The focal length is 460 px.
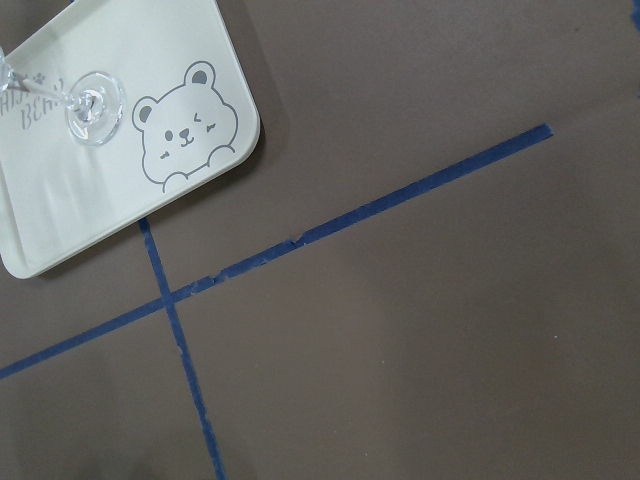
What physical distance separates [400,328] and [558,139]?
164mm

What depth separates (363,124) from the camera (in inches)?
13.59

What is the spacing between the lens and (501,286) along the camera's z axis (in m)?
0.308

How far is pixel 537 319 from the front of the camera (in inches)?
11.79

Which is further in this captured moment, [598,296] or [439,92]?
[439,92]

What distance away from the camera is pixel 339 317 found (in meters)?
0.347

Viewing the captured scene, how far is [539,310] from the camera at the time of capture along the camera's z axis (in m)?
0.299

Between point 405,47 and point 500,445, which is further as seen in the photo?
point 405,47

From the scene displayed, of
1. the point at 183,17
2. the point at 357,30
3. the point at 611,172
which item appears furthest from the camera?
the point at 183,17

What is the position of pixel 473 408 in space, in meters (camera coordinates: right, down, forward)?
(0.103, 0.115, 0.312)

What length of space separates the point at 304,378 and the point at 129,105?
0.947 ft

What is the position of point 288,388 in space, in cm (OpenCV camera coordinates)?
(-2.5, 11.7, 36.0)

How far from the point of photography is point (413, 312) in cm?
32.8

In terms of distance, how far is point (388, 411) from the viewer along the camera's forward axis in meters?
0.332

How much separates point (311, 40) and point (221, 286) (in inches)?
8.28

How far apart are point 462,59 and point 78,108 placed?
0.335 m

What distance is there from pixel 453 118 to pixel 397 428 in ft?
0.729

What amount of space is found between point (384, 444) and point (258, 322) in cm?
13.1

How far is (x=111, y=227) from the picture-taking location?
41.5cm

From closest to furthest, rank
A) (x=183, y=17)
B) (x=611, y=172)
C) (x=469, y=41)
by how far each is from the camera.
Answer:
(x=611, y=172) → (x=469, y=41) → (x=183, y=17)

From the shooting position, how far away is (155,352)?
0.406m

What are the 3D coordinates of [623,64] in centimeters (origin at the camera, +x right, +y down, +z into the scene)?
(18.8, -10.8, 28.6)

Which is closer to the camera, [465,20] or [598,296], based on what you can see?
[598,296]
